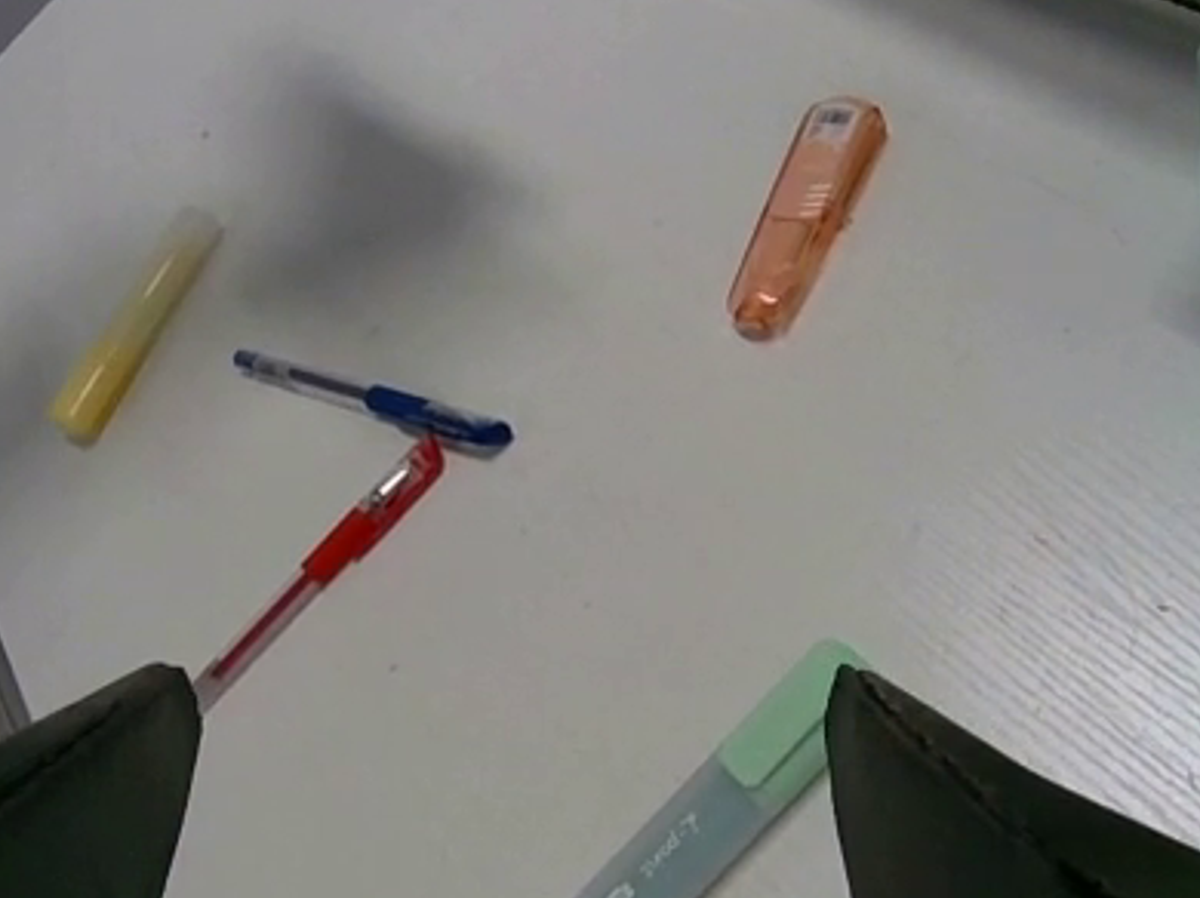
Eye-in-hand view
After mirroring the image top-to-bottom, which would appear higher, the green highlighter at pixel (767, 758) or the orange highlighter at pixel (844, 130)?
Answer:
The green highlighter.
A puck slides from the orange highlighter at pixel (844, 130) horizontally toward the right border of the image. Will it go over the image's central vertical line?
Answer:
No.
